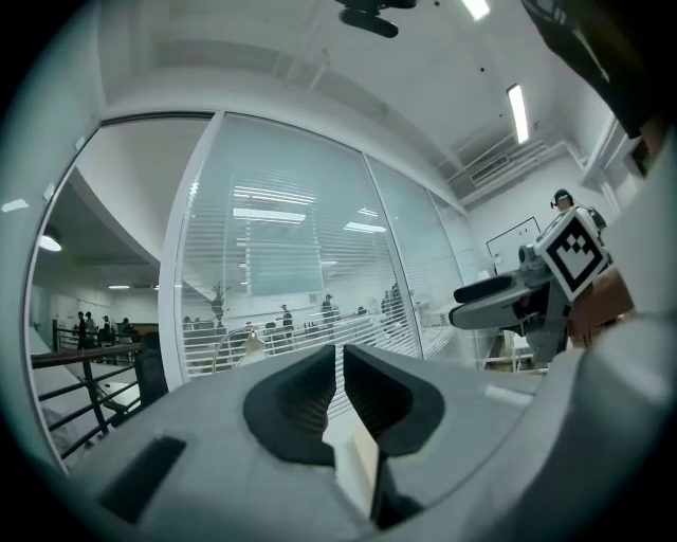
What distance separates the spot at pixel (370, 235) from the camera?
895 mm
Quick one: the spot at pixel (343, 303) or the spot at pixel (391, 155), which is farther out from the camera?
the spot at pixel (391, 155)
Give the 3D distance separating the spot at pixel (391, 155) and the spot at pixel (435, 260).
1278 mm
Which of these is closer to the viewer: the spot at pixel (416, 308) or the spot at pixel (435, 260)?
the spot at pixel (416, 308)
Work out how far the spot at pixel (387, 209) is from the camera's viewpoint.
1057 mm
Estimate the camera's range to the spot at pixel (297, 337).
551 mm
